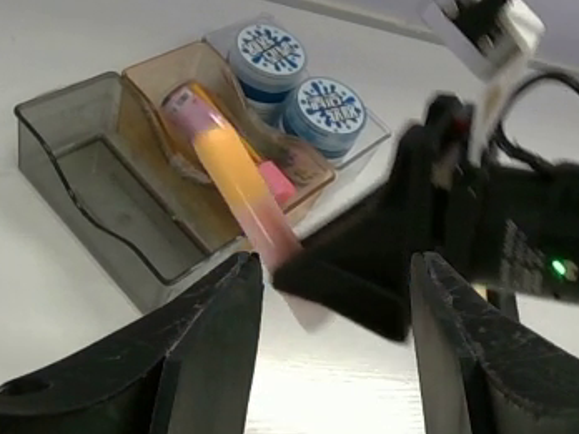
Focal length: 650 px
(1) How far does the camera sit from pixel (486,19) in inches? A rough figure will do.
Solution: ~9 inches
(2) Looking at this photo, what's the depth of pixel (435,266) in inches? A rough figure will do.
Solution: ~5 inches
(3) What's the camera's distance to pixel (315,167) in inches? A rough figure will do.
Solution: ~20 inches
(4) Give me the range from the camera to pixel (360,178). Report lengths in inches. A rough figure will do.
Solution: ~24 inches
(5) Does the camera see pixel (536,97) from a shorter distance than pixel (79,378)? Return a boolean.
Solution: false
(6) How far back from the lens is pixel (102,291) in inches? A rough figure will do.
Solution: ~18 inches
(7) how far pixel (102,291) from pixel (536,97)
Report lengths in inches. A rough figure will do.
Solution: ~22 inches
(8) dist pixel (360,178) to pixel (315,167) in inches? A rough figure will do.
Solution: ~4 inches
